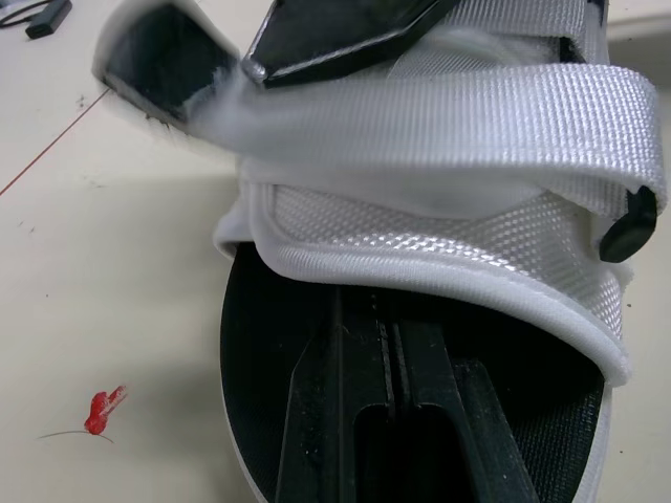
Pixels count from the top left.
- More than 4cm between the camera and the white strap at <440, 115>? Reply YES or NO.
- YES
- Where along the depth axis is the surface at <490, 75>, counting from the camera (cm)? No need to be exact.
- 7cm
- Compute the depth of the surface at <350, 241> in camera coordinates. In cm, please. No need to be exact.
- 7cm
